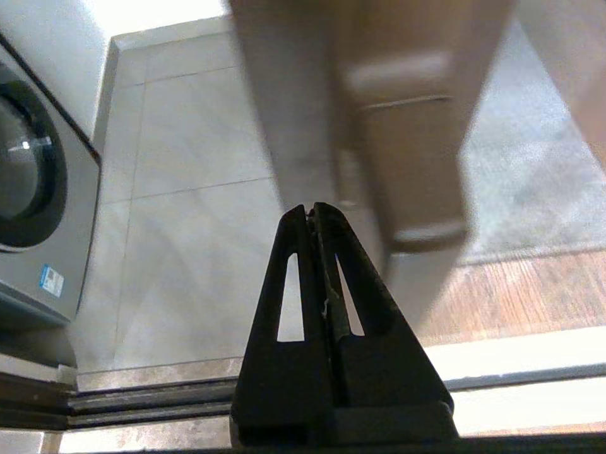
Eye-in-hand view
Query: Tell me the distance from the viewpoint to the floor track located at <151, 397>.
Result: 1.11 m
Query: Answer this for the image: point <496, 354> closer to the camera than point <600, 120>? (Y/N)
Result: Y
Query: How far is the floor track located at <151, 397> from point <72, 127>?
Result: 0.94 m
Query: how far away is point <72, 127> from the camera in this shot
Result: 1.36 m
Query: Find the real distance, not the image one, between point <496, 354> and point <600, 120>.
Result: 0.86 m
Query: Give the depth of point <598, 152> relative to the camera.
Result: 1.31 m
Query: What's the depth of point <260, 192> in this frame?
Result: 1.39 m
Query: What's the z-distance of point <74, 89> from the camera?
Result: 1.42 m
